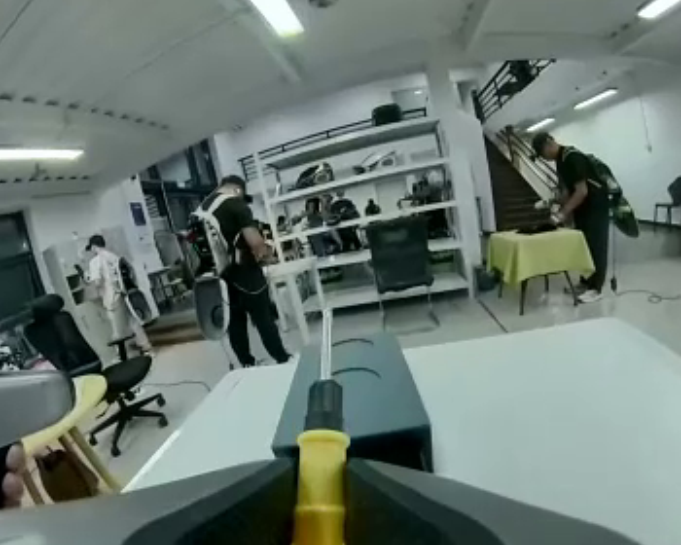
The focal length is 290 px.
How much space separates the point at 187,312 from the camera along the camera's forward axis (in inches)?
170.11

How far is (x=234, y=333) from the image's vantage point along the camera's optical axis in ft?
6.85

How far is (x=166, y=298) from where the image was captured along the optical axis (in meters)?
4.95

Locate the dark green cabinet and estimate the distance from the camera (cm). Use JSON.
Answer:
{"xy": [357, 388], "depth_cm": 31.3}

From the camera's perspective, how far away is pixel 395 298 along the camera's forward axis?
3.44m

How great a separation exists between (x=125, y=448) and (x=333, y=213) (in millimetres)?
2862

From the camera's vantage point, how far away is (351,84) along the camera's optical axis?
133.46 inches

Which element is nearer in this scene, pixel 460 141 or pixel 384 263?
pixel 384 263

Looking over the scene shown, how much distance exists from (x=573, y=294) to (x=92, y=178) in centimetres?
667.3

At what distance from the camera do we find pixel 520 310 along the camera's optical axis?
7.811 feet

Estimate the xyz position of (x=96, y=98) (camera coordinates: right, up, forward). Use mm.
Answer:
(-2319, 1814, 2197)

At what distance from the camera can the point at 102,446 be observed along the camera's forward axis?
150.0 centimetres

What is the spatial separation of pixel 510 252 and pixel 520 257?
0.12m

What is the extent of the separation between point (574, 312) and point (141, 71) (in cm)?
440.1

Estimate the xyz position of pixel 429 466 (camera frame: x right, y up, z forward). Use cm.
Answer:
(8.3, -17.2, 22.5)

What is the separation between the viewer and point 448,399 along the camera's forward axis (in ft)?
1.18

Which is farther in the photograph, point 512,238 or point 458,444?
point 512,238
